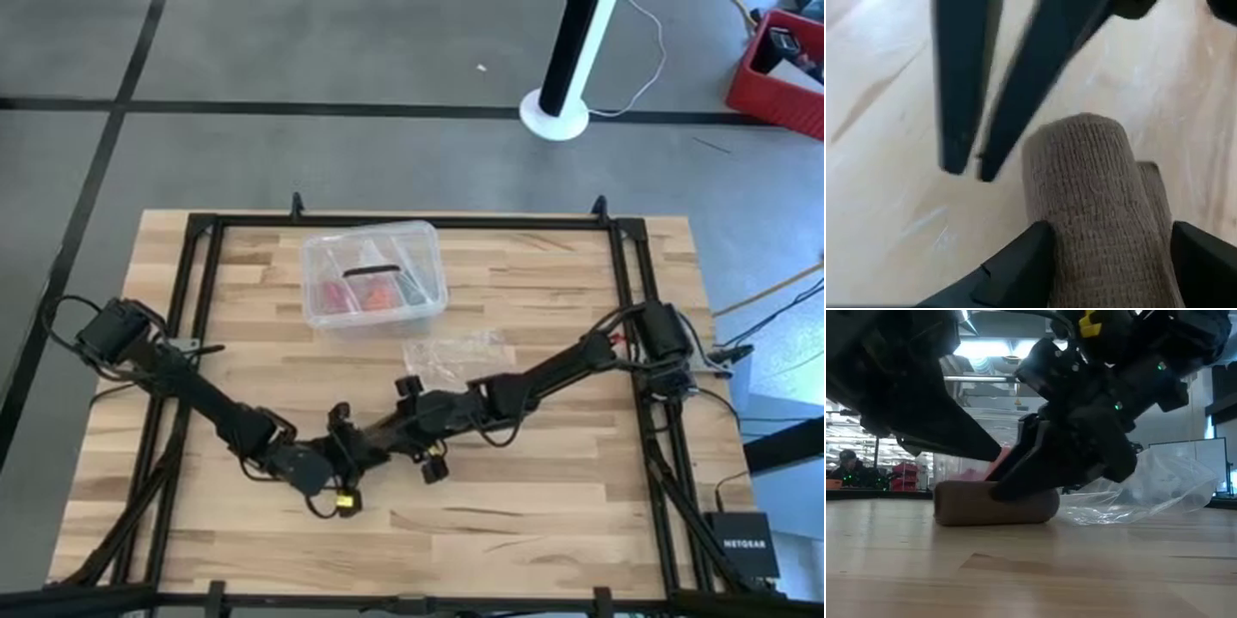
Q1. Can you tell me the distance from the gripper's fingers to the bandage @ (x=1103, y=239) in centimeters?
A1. 0.7 cm

